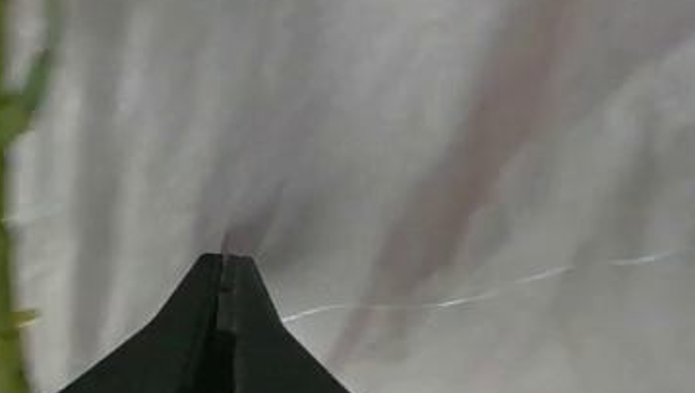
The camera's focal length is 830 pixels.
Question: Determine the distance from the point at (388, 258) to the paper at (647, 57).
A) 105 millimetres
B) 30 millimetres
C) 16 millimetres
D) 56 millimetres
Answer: D

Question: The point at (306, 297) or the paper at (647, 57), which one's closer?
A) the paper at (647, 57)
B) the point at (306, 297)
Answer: A

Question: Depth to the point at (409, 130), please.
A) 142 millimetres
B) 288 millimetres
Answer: A

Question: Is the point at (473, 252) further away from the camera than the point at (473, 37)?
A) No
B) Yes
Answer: B

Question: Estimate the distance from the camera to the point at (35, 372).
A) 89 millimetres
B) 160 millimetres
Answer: B

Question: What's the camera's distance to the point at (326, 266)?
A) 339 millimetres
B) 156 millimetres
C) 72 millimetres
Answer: B

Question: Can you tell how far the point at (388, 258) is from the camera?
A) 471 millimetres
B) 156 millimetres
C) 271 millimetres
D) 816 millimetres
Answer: B

